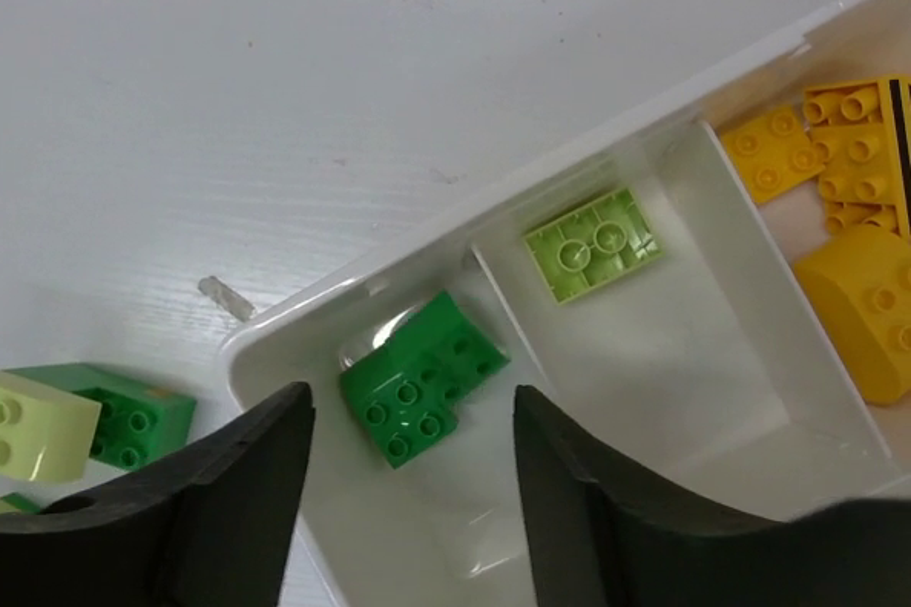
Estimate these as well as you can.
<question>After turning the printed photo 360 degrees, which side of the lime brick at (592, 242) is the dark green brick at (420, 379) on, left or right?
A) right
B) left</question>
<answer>B</answer>
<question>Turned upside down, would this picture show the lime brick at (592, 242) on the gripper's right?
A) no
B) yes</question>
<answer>A</answer>
